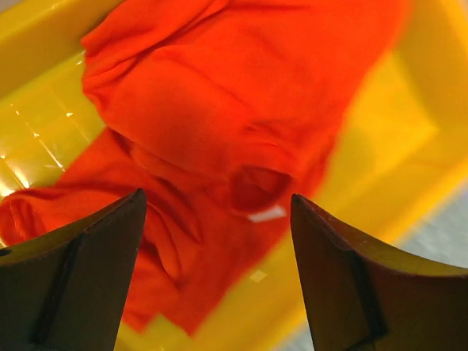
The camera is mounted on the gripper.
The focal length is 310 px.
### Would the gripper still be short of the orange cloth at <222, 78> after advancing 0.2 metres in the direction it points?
No.

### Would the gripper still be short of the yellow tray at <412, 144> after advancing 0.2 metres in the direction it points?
No.

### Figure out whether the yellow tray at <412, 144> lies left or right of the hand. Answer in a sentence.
From the hand's current position, the yellow tray at <412, 144> is to the right.

